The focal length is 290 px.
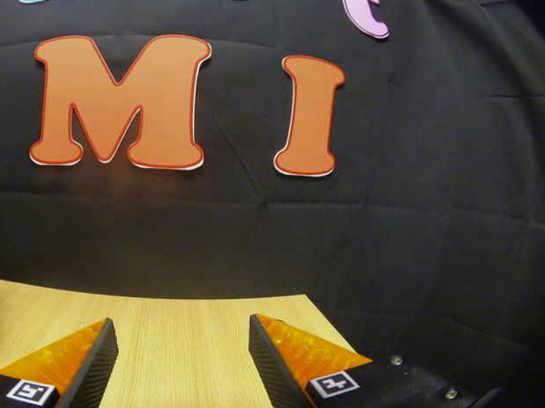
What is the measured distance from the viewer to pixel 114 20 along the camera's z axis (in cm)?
38.6

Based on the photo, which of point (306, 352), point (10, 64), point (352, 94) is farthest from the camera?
point (352, 94)

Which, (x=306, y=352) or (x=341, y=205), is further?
(x=341, y=205)

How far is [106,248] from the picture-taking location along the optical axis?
536 mm

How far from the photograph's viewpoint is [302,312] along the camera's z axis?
0.699 meters

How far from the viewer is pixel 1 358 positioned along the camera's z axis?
0.806ft

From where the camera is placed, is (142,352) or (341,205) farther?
(341,205)

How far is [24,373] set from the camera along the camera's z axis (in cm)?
5.6

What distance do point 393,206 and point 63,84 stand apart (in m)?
0.863

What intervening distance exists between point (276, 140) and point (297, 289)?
0.458 metres

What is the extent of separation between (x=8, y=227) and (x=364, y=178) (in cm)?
88.5

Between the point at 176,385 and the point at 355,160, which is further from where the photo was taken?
the point at 355,160

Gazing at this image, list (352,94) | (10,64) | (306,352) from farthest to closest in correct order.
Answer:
(352,94) → (10,64) → (306,352)

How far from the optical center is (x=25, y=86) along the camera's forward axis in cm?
35.4

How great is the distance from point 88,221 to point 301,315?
587mm

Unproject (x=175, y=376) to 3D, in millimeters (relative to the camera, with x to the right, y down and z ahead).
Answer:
(-140, 358, 396)

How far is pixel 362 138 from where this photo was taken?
0.649 m

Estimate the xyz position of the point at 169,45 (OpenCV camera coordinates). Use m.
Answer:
(-0.170, -0.353, 0.438)

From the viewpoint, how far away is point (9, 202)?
41.3 cm

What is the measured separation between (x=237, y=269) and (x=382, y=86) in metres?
0.647

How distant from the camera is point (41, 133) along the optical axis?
39.8 centimetres

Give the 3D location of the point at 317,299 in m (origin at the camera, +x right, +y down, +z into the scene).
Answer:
(0.153, 0.314, 0.792)

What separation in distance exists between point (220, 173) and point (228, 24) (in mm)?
365
